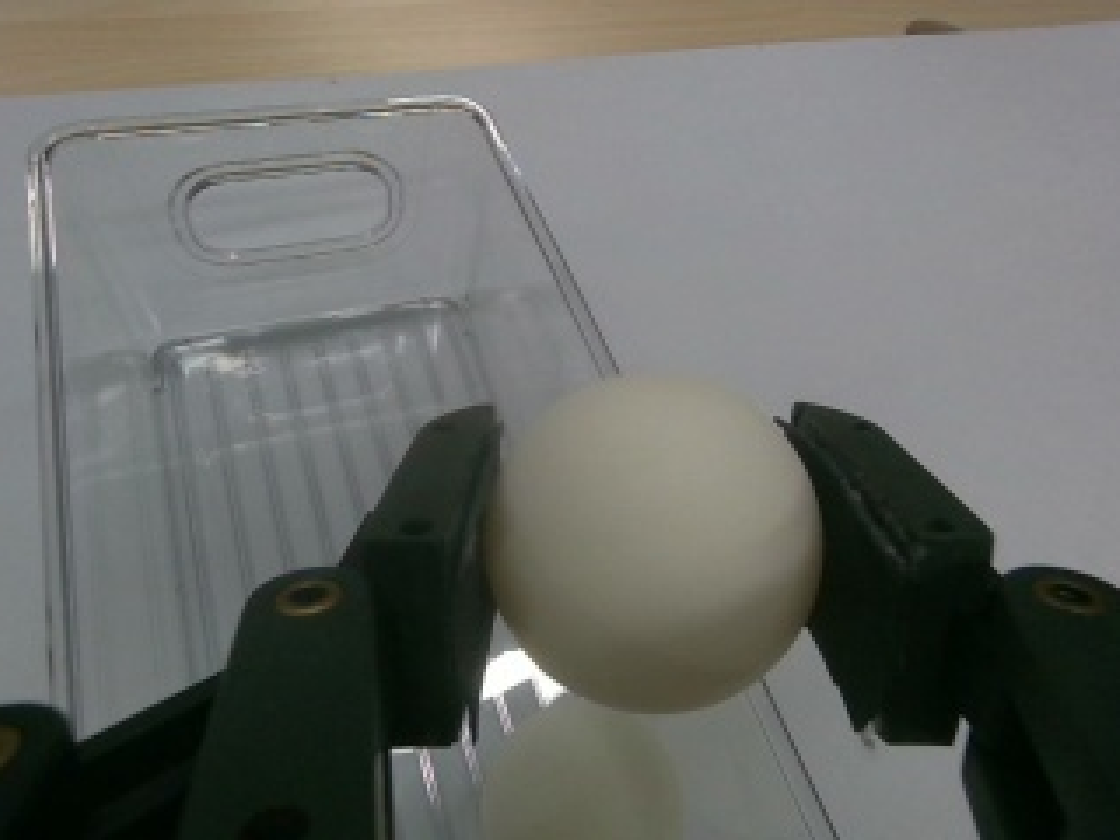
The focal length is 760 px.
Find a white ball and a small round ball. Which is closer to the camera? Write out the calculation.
White ball: at (656, 523), depth ≈ 6.9 cm
Small round ball: at (582, 778), depth ≈ 14.0 cm
Compare the depths: 6.9 < 14.0
Closer to the camera: white ball
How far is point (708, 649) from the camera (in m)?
0.073
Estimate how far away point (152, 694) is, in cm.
17.0
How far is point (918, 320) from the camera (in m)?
0.279
